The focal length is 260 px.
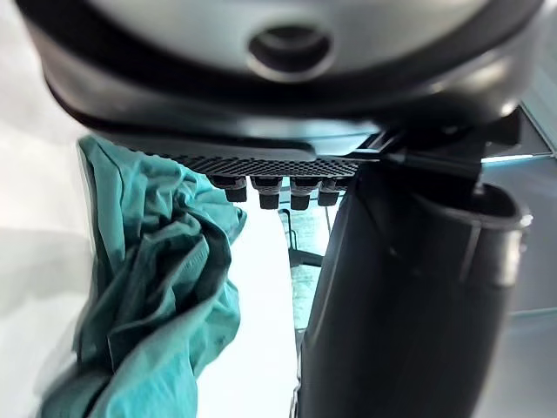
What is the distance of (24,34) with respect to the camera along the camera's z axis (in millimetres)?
155

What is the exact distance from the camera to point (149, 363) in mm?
152

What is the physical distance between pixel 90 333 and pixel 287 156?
0.188 metres

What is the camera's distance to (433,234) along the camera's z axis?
1.78 inches

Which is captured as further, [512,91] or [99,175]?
[99,175]

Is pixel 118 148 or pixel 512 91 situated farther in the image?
pixel 118 148

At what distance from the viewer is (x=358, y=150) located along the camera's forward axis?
60 millimetres

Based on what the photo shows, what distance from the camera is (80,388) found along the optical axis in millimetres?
146

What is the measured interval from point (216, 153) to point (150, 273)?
0.507ft

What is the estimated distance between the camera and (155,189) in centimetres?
21.2

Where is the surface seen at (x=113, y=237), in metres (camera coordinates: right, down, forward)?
(-0.126, 0.010, 0.185)

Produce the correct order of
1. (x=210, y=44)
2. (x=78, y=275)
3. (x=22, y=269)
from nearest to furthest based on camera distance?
(x=210, y=44) < (x=22, y=269) < (x=78, y=275)

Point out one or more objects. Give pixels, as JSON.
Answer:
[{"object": "green garment", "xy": [157, 288]}]

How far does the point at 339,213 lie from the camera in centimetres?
6.7

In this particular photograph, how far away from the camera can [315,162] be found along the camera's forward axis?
0.232 ft

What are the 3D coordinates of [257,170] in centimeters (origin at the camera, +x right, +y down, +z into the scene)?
(-1.1, -1.7, 8.3)

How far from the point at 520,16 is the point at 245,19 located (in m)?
0.040

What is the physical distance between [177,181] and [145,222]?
46mm
